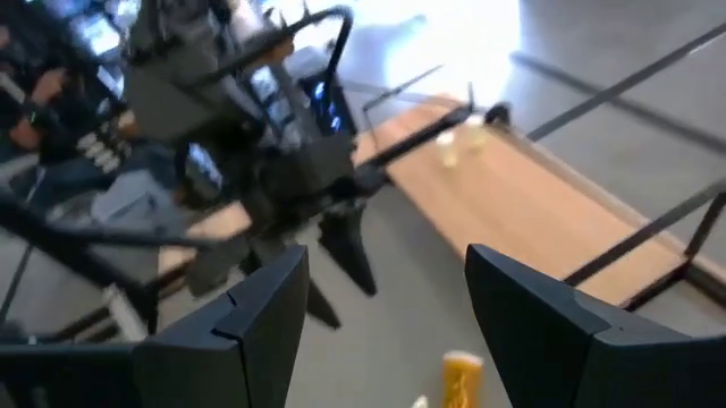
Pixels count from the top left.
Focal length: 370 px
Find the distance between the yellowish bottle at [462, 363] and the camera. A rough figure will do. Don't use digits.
Forty-three centimetres.

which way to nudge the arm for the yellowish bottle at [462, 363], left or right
Right.

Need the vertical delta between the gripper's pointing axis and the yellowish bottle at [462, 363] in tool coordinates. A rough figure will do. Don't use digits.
Twenty-seven centimetres down.

